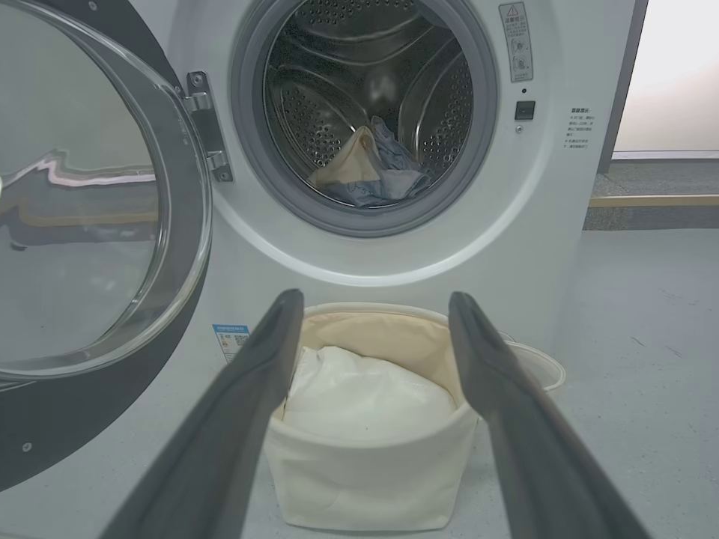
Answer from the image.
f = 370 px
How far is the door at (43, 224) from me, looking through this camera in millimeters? 311 millimetres
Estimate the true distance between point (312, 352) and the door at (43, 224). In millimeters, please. 390 millimetres
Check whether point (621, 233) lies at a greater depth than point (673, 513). Yep
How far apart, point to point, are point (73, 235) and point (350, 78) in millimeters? 582 millimetres
